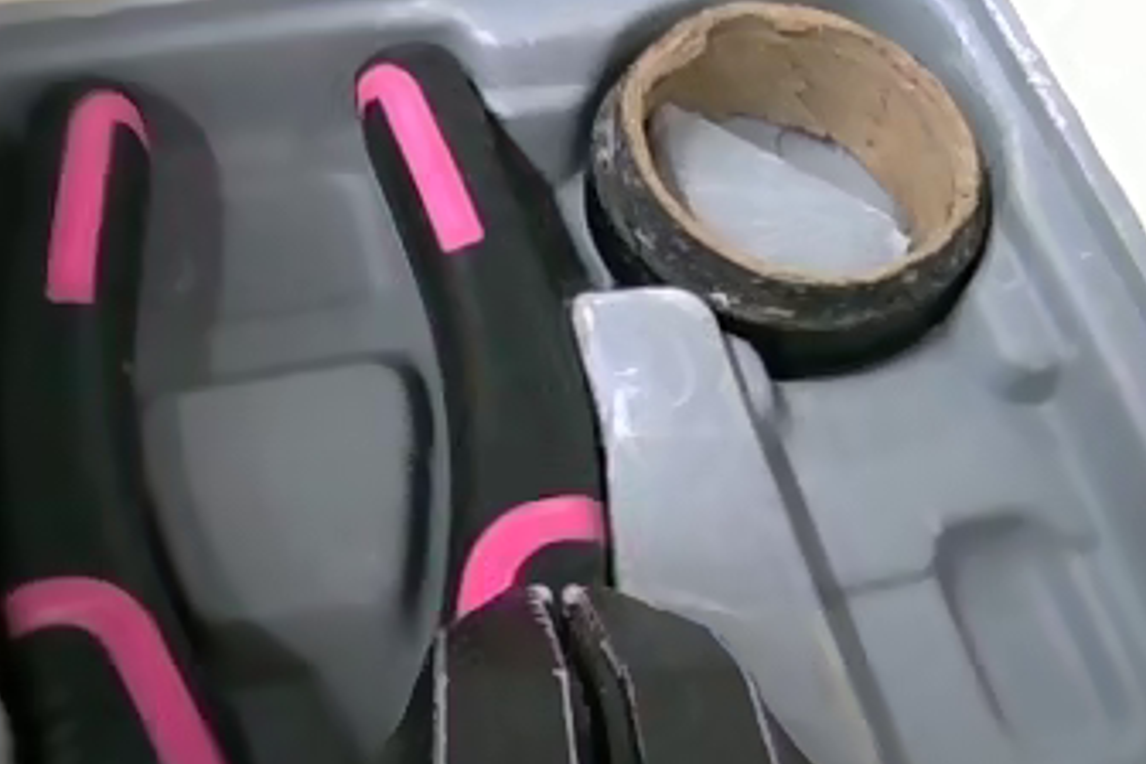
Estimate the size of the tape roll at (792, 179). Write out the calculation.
Physical size ≈ 3.9 cm
Edge pixels: (621, 79), (962, 280)
Size in pixels = √((962 − 621)² + (280 − 79)²) = 396 px
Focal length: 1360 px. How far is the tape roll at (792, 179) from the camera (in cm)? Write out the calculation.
Distance = focal length × physical size ÷ size in pixels = 1360 × 3.9 ÷ 396 = 13.4 cm
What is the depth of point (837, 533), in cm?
12.0
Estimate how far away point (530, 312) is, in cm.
12.1
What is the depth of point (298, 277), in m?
0.132
